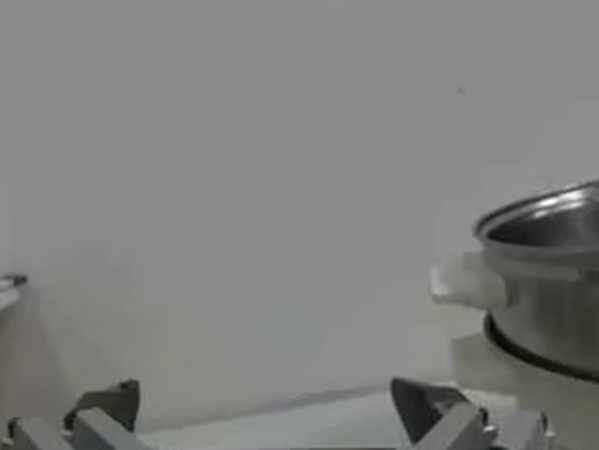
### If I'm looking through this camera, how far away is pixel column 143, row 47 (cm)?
about 70.5 cm

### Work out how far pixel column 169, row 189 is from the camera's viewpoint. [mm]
about 725 mm

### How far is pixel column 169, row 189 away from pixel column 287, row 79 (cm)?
about 18.2 cm

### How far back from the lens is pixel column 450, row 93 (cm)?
about 71.8 cm

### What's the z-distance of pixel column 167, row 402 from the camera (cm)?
about 76.0 cm

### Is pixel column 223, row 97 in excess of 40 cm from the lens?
yes

